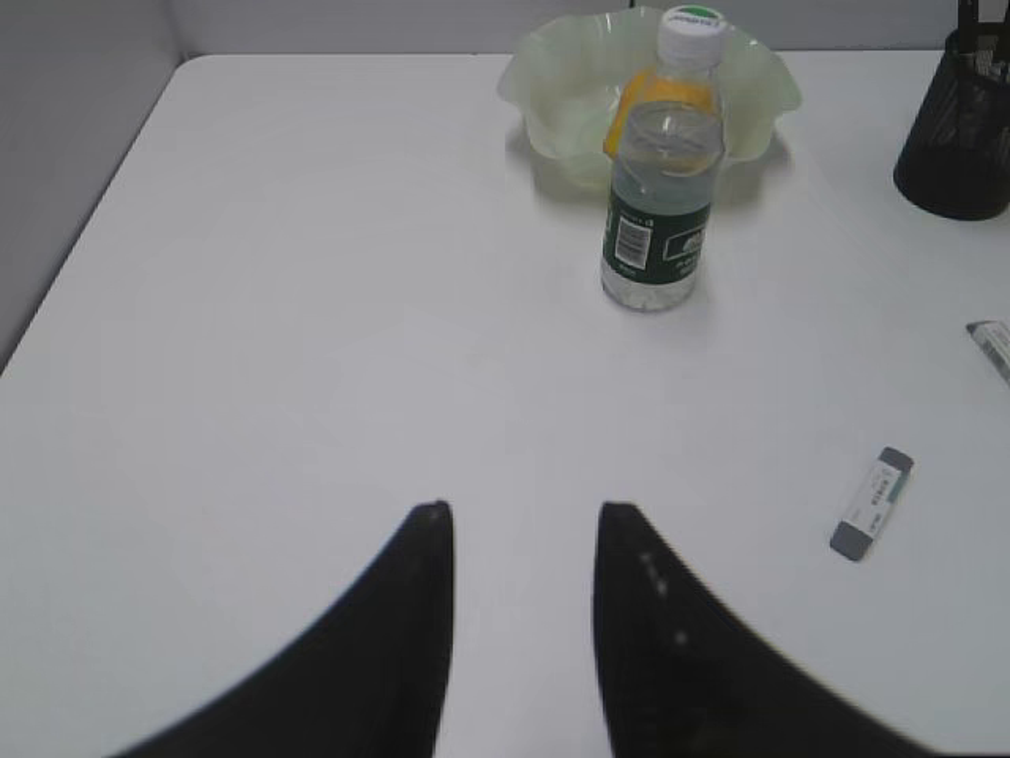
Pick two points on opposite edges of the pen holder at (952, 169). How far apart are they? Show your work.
Physical size: about 11.5 cm
Opposite edges: (951, 35), (951, 217)
Apparent size = 217 - 35 = 182 px
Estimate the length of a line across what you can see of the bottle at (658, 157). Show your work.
Physical size: about 5.3 cm
Opposite edges: (616, 153), (719, 163)
Apparent size = sqrt((719 - 616)^2 + (163 - 153)^2) = 103 px
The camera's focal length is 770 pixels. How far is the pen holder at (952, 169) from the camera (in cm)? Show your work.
Depth = focal length * physical size / apparent size = 770 * 11.5 / 182 = 48.7 cm
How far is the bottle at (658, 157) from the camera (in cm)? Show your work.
Depth = focal length * physical size / apparent size = 770 * 5.3 / 103 = 39.6 cm
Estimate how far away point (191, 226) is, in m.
0.534
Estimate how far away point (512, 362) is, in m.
0.450
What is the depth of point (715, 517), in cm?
38.3
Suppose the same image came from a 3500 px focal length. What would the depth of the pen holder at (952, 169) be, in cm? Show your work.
Depth = focal length * physical size / apparent size = 3500 * 11.5 / 182 = 221.2 cm
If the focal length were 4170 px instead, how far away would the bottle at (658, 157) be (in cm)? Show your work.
Depth = focal length * physical size / apparent size = 4170 * 5.3 / 103 = 214.6 cm
